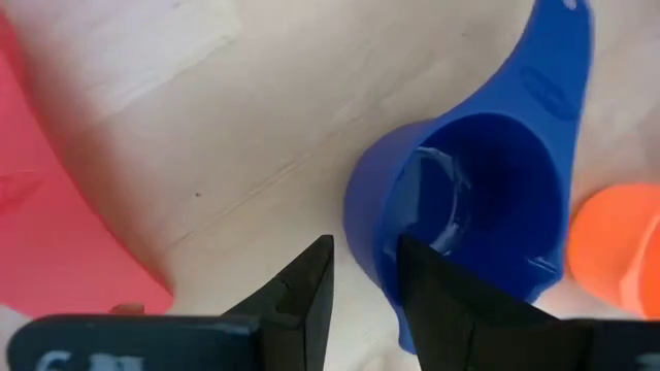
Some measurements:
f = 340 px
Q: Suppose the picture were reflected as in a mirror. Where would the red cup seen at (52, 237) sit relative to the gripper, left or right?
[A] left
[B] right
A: B
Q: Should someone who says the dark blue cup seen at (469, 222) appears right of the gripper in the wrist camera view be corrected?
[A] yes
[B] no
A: B
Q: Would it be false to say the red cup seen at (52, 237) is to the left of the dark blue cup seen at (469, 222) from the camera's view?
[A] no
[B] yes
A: A
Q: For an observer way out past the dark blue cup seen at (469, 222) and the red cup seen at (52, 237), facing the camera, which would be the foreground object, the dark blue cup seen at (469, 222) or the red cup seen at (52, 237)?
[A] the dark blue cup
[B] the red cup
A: A
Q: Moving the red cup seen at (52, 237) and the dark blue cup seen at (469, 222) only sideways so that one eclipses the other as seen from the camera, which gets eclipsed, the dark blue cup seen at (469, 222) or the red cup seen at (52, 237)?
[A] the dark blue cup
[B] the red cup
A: A
